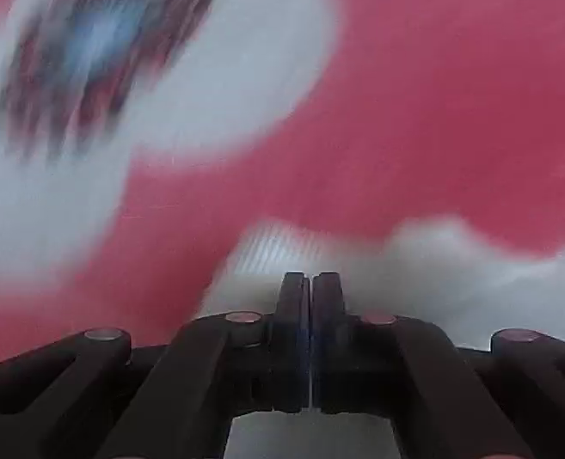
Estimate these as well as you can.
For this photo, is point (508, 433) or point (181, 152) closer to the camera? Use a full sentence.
For point (508, 433) versus point (181, 152), closer to the camera is point (508, 433).
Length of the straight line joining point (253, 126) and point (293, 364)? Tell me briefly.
The distance separating point (253, 126) and point (293, 364) is roughly 13.5 centimetres.
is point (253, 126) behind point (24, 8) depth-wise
No
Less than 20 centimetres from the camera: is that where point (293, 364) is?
Yes
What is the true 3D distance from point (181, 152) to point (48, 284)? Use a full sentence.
The real-world distance between point (181, 152) and point (48, 284) is approximately 6.9 centimetres.
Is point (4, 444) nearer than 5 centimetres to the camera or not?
No
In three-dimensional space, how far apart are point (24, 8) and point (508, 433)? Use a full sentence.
Measured point to point, point (24, 8) and point (508, 433) are 34.9 centimetres apart.
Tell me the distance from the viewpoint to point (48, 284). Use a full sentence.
The distance between the camera and point (48, 284) comes out to 22.4 centimetres.
